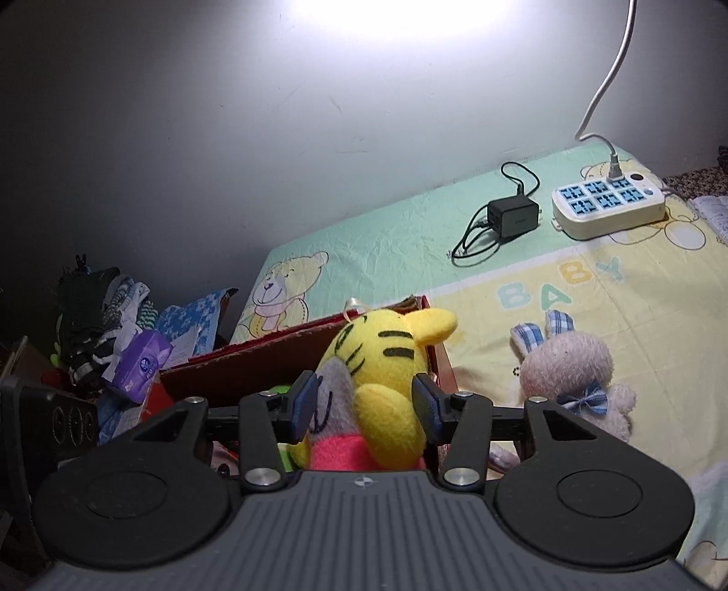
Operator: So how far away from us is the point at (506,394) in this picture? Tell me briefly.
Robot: About 28.3 cm from the camera.
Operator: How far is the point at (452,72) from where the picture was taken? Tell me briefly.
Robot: About 46.4 cm.
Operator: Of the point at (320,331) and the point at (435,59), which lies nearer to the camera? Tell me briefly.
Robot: The point at (320,331).
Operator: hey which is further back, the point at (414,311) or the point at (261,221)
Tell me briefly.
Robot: The point at (261,221), I'd say.
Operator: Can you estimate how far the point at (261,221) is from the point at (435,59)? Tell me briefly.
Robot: Roughly 46.5 cm.
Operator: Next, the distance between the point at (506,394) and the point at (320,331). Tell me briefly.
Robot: I get 17.7 cm.
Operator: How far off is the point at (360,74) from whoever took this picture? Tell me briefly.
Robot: I'd estimate 47.7 cm.
